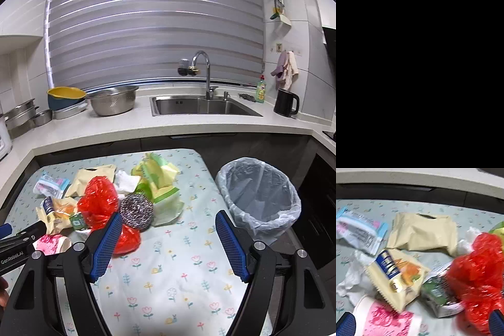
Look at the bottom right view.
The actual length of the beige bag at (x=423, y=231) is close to 0.14 meters.
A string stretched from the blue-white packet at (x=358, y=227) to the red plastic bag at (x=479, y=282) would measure 0.23 meters.
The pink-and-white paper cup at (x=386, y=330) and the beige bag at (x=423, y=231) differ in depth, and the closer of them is the pink-and-white paper cup.
